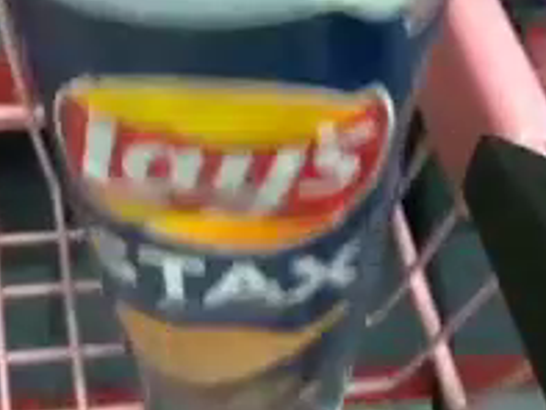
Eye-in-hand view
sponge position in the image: not found
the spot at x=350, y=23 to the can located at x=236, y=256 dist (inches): 2.0
